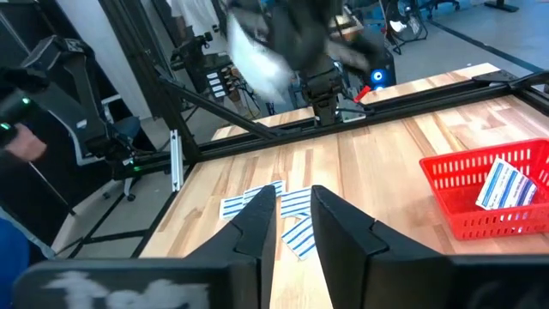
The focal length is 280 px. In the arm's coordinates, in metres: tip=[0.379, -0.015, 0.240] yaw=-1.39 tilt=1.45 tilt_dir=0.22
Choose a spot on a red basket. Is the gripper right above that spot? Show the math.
Red basket: at (456, 171)
Spot straight below the gripper: below the picture
Gap right in the picture ≈ 0.187 m
Gap up in the picture ≈ 0.245 m
Picture right, in the arm's axes = (cos(yaw), sin(yaw)) = (cos(-1.39), sin(-1.39)) = (0.180, -0.984)
Picture up, in the arm's axes = (-sin(yaw), cos(yaw)) = (0.984, 0.180)
Move = gap right × picture right + gap up × picture up = 0.187 × (0.180, -0.984) + 0.245 × (0.984, 0.180) = (0.275, -0.140) m
Target = tip + move = (0.379, -0.015) + (0.275, -0.140) = (0.654, -0.155) m
Distance to move = √(0.275² + (-0.140)²) = 0.309 m
Lined up (within 0.02 m)? 0.309 ≥ 0.02, so no
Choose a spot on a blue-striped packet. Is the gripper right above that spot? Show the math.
Blue-striped packet: at (298, 237)
Spot straight below the gripper: below the picture
Gap right in the picture ≈ -0.056 m
Gap up in the picture ≈ 0.229 m
Picture right, in the arm's axes = (cos(yaw), sin(yaw)) = (cos(-1.39), sin(-1.39)) = (0.180, -0.984)
Picture up, in the arm's axes = (-sin(yaw), cos(yaw)) = (0.984, 0.180)
Move = gap right × picture right + gap up × picture up = -0.056 × (0.180, -0.984) + 0.229 × (0.984, 0.180) = (0.215, 0.096) m
Target = tip + move = (0.379, -0.015) + (0.215, 0.096) = (0.594, 0.081) m
Distance to move = √(0.215² + 0.096²) = 0.235 m
Lined up (within 0.02 m)? 0.235 ≥ 0.02, so no
